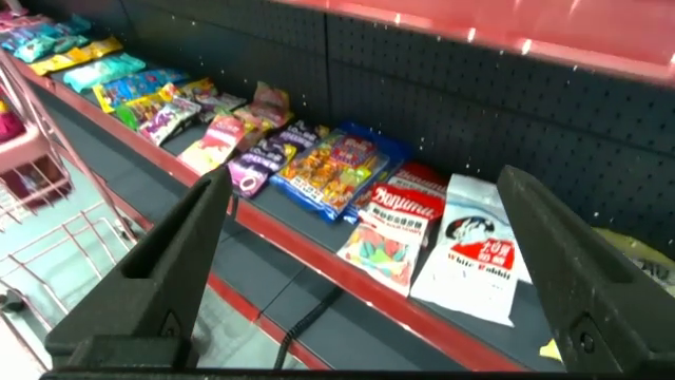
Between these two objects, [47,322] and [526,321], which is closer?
[526,321]

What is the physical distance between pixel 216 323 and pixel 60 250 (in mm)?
676

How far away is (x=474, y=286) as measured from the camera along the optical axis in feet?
1.602

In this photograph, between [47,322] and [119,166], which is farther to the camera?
[119,166]

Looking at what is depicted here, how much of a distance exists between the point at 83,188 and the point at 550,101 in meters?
1.651

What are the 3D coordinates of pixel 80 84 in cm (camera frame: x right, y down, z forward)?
(-72.5, -29.9, 96.5)

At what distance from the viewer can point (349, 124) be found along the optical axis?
749 mm

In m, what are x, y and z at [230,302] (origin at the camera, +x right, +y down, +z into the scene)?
(-0.305, 0.317, 0.980)

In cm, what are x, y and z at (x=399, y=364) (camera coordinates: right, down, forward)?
(14.1, 40.2, 79.9)

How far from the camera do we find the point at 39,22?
1.362 m

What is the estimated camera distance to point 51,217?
1309mm

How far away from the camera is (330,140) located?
0.714 metres

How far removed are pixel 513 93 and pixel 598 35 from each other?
38.4 cm

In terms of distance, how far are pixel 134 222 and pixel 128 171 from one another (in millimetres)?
221

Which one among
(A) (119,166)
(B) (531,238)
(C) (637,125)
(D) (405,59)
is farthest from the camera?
(A) (119,166)

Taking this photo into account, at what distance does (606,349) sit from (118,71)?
4.113ft

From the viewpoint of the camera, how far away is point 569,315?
3.42 inches

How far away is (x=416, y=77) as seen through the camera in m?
0.613

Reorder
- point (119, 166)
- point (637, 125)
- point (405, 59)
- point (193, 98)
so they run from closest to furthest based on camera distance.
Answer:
point (637, 125) → point (405, 59) → point (193, 98) → point (119, 166)

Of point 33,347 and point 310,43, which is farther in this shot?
point 33,347

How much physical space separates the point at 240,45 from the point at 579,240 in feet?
2.928

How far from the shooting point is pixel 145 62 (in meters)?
1.091

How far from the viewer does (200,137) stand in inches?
31.87
